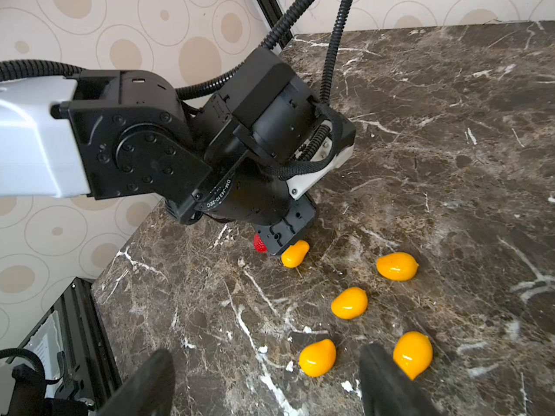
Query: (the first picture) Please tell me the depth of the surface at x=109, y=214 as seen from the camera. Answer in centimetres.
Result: 63.6 cm
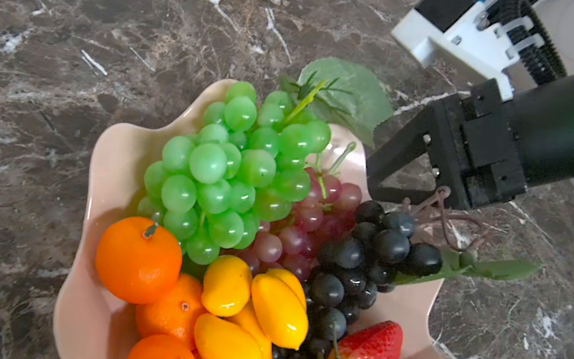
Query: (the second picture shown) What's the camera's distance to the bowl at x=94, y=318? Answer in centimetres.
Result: 18.0 cm
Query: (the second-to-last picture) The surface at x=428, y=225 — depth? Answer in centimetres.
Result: 32.5 cm
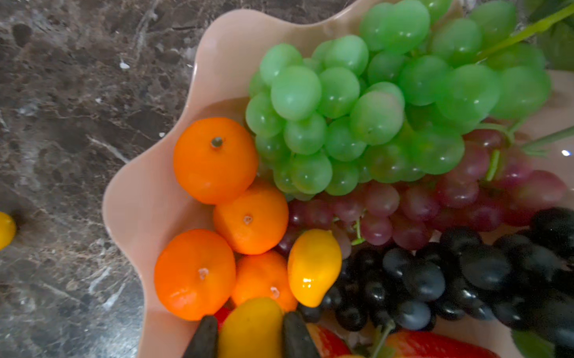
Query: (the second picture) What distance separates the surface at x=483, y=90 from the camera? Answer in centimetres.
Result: 27.6 cm
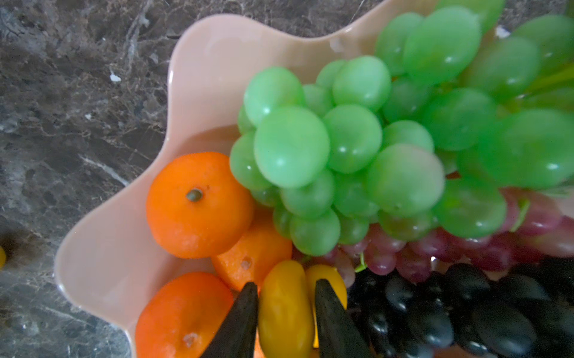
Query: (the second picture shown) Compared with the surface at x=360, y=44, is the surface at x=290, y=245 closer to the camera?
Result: yes
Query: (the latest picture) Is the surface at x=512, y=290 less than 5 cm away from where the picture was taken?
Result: no
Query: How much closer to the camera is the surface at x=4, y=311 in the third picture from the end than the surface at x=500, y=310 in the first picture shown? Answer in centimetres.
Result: 7.8 cm
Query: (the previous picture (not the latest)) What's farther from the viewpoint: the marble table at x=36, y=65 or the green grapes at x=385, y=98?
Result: the marble table
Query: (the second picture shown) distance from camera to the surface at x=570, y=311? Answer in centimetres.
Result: 50.4 cm
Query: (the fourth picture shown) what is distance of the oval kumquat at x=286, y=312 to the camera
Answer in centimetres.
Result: 8.0 cm
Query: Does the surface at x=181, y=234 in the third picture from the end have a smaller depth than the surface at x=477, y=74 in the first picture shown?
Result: yes
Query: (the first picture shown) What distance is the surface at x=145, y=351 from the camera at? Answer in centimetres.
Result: 43.5 cm
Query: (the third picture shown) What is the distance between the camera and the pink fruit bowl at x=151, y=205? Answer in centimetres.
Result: 13.2 cm
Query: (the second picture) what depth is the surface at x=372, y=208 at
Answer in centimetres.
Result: 27.5 cm
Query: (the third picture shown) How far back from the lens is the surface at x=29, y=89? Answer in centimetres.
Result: 17.7 cm
